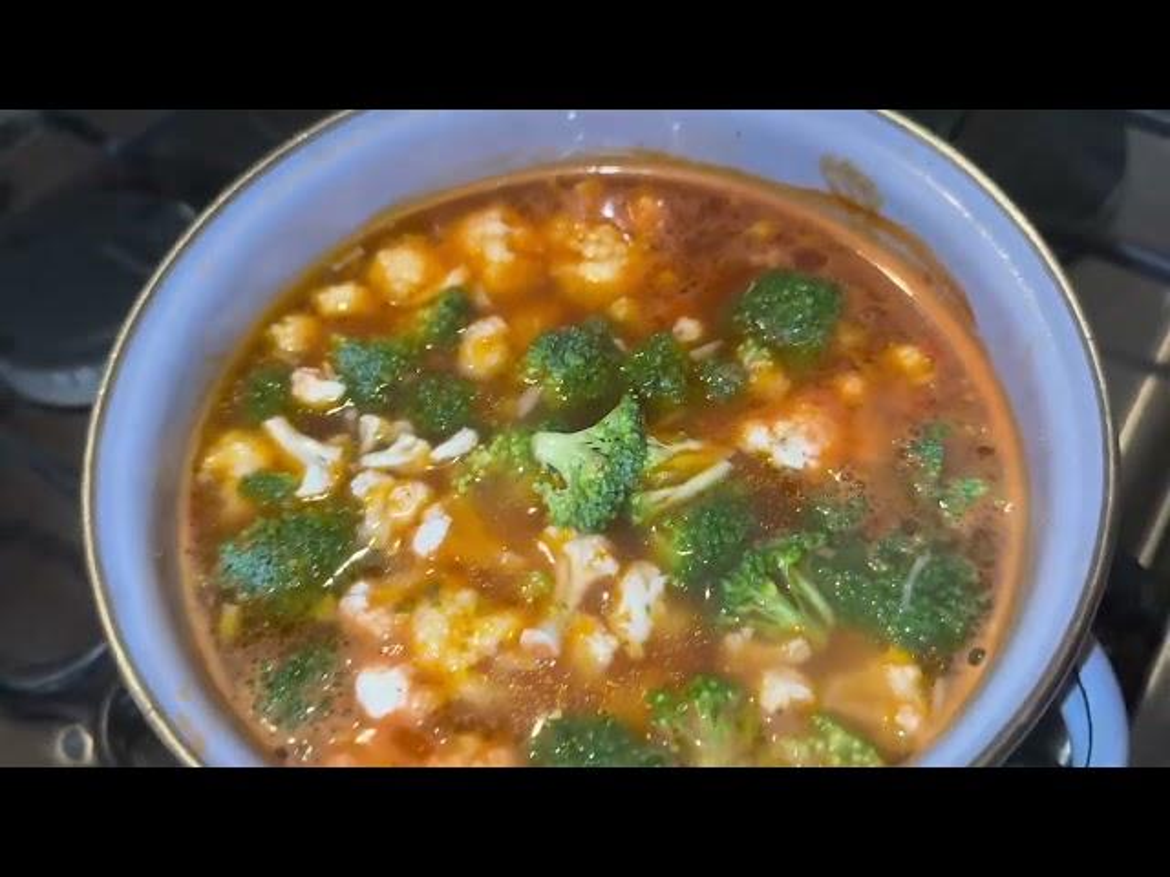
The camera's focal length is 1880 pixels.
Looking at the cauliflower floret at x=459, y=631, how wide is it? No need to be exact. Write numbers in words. one inch
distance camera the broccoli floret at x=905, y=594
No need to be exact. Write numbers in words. eighteen inches
